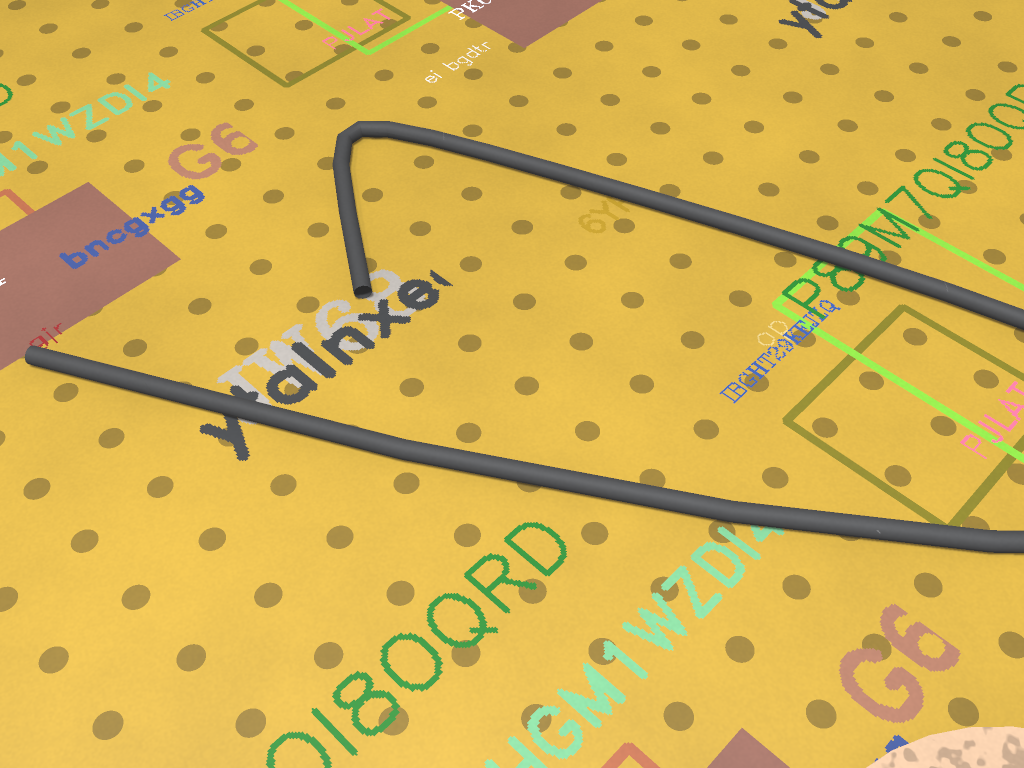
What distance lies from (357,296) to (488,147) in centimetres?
5.9

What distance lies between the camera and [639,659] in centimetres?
20.9

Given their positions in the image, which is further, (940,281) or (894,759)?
(940,281)

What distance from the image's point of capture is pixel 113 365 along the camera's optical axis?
25.0cm

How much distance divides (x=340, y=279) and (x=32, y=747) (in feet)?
0.403

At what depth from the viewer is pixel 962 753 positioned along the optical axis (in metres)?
0.193

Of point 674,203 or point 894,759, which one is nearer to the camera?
point 894,759

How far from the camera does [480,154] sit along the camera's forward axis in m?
0.296

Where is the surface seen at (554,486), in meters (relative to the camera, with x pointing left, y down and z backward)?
(-0.009, 0.021, -0.230)

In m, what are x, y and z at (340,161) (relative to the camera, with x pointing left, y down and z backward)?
(0.045, -0.058, -0.292)

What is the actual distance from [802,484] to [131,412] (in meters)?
0.145

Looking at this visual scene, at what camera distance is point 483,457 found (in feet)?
0.763

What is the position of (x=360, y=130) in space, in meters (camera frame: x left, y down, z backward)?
(0.041, -0.068, -0.301)

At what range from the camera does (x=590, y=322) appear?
262 millimetres

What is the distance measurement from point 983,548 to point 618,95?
0.161m

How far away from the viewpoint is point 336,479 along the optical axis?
0.770 ft

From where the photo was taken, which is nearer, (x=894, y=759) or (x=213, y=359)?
(x=894, y=759)

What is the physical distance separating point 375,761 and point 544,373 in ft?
0.306

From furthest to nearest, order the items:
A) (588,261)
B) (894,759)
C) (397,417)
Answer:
(588,261) > (397,417) > (894,759)

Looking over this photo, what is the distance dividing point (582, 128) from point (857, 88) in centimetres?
8.0

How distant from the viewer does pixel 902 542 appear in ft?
0.736

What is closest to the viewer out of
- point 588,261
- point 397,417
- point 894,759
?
point 894,759

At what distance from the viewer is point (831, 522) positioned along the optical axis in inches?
8.76
